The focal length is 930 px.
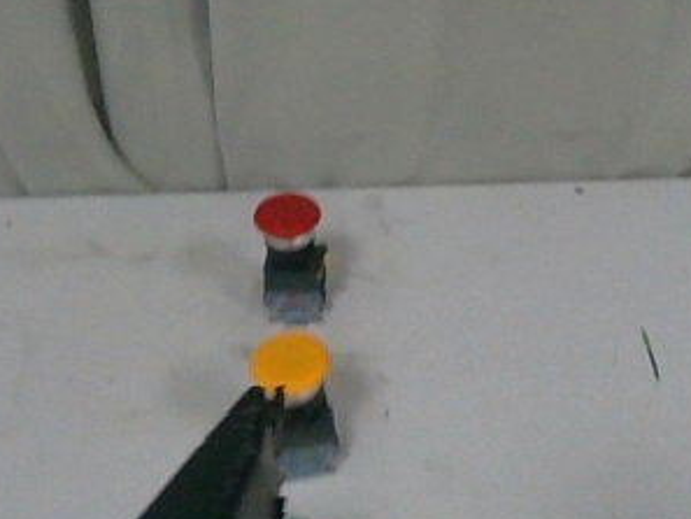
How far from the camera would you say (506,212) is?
627mm

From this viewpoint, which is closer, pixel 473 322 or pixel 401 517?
pixel 401 517

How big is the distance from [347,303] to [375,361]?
0.164ft

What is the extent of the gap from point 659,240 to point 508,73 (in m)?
0.151

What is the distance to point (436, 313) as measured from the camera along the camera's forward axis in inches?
22.14

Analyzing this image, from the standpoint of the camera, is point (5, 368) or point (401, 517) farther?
point (5, 368)

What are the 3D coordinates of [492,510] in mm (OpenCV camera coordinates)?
(72, 123, 462)

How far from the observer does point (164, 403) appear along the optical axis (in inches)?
20.53

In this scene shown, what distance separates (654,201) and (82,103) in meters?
0.386

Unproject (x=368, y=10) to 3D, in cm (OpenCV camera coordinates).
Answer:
(1.4, -14.6, 53.3)

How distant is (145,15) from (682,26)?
32.0cm

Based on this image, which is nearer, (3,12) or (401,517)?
(401,517)

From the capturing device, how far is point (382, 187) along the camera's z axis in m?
0.652

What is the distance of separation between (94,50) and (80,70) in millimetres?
15

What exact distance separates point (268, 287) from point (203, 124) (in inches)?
5.06

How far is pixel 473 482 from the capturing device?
0.475 meters

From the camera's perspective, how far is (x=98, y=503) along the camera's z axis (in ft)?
1.562

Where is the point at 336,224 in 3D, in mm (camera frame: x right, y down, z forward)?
(-6, -24, 626)

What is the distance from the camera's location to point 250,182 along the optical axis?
0.648 metres

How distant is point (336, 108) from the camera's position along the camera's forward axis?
59.1cm

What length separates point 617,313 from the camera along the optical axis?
556mm
